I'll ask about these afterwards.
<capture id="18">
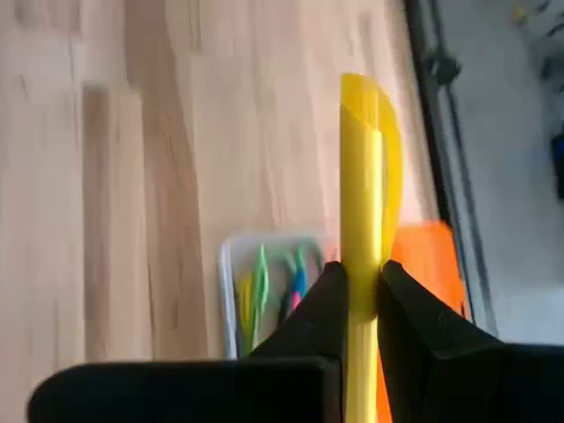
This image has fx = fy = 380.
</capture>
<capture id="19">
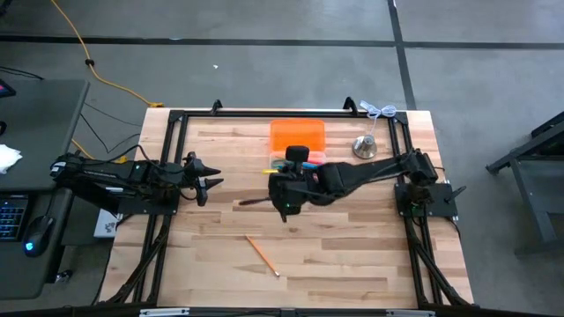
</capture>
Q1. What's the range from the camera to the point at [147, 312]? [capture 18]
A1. I'd say 30.9 cm.

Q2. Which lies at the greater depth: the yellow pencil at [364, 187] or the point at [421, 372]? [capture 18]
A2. Looks like the yellow pencil at [364, 187].

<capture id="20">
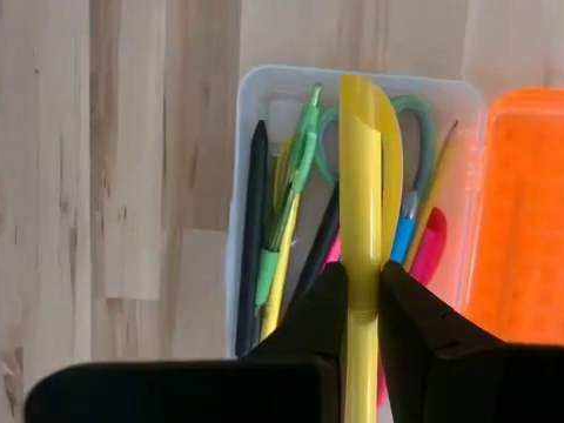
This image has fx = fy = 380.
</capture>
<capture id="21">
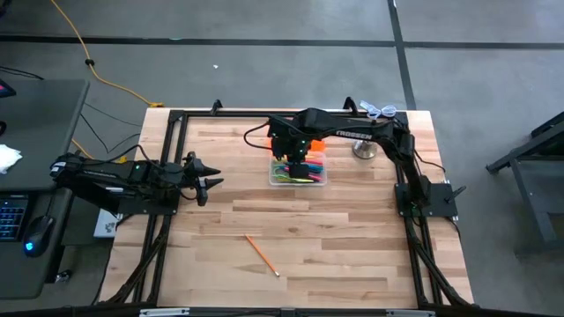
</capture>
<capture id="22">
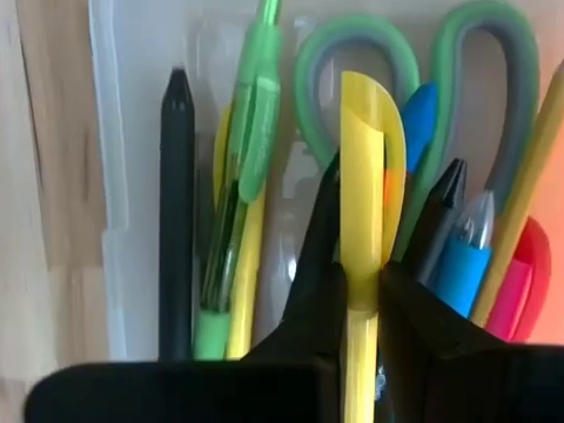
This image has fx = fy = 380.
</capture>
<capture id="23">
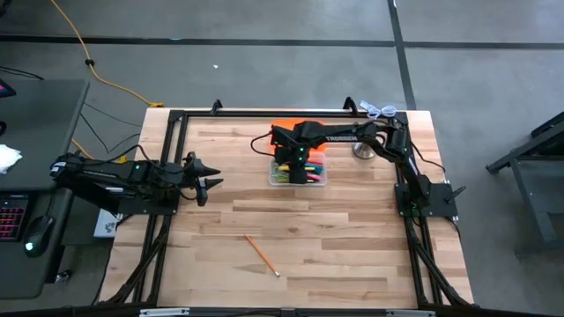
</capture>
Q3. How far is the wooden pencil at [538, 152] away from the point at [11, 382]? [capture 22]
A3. It comes to 21.2 cm.

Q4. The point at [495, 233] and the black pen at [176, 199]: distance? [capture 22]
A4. Best guess: 9.6 cm.

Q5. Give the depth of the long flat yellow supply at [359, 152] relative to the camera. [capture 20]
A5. Roughly 9.3 cm from the viewpoint.

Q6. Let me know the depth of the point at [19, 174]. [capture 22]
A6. 14.8 cm from the camera.

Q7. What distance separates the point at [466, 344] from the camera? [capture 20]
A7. That's 5.7 cm.

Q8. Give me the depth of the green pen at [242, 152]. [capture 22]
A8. 11.0 cm, roughly.

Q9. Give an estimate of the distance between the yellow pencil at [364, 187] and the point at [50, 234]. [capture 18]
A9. Somewhere around 27.2 cm.

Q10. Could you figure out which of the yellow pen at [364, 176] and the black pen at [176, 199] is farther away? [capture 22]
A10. The farther one is the black pen.

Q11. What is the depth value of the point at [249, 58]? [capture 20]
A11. About 23.1 cm from the camera.

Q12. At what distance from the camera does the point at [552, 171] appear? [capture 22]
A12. Somewhere near 10.6 cm.

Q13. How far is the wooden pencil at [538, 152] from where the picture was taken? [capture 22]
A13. Depth: 10.4 cm.

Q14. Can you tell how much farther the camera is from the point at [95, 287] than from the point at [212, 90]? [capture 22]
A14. Roughly 2.5 cm.

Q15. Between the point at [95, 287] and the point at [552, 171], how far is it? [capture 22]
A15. approx 16.3 cm

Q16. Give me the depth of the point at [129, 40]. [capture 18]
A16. 34.7 cm, roughly.

